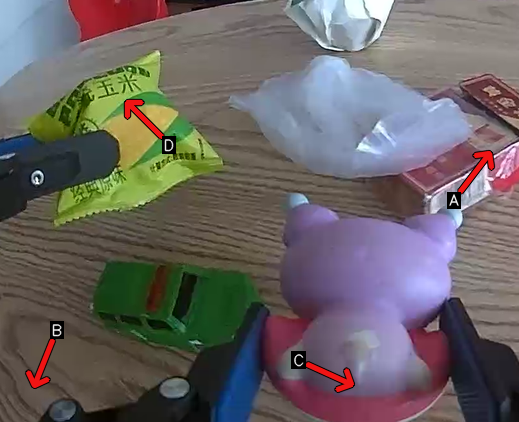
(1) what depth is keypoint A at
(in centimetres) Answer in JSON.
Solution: {"value_cm": 14.7}
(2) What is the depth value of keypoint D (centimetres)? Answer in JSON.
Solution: {"value_cm": 15.6}
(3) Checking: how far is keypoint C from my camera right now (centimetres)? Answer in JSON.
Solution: {"value_cm": 8.4}
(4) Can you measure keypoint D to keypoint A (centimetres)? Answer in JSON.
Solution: {"value_cm": 15.5}
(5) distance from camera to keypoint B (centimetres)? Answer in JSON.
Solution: {"value_cm": 18.1}
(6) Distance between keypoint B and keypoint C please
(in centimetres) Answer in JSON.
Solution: {"value_cm": 18.8}
